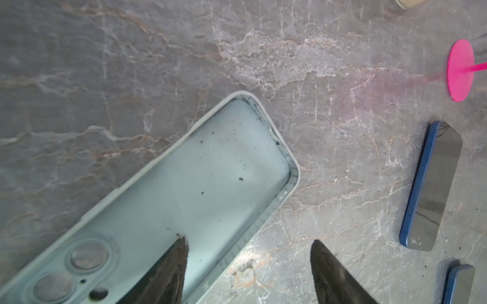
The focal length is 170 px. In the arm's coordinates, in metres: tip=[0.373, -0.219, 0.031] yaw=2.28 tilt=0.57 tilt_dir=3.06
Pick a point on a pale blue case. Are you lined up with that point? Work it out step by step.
Pale blue case: pixel (210, 171)
Where the gripper would land: (233, 228)
Gap right in the image ≈ -0.015 m
Gap up in the image ≈ 0.038 m
Image right, in the arm's axes = (cos(yaw), sin(yaw)) = (cos(2.28), sin(2.28)) = (-0.651, 0.759)
Image up, in the arm's axes = (-sin(yaw), cos(yaw)) = (-0.759, -0.651)
Move = gap right * image right + gap up * image up = -0.015 * (-0.651, 0.759) + 0.038 * (-0.759, -0.651) = (-0.019, -0.036) m
Target = tip + move = (0.373, -0.219) + (-0.019, -0.036) = (0.354, -0.255) m
Length of the move = sqrt((-0.019)^2 + (-0.036)^2) = 0.041 m
Lined up (within 0.02 m)? 0.041 >= 0.02, so no
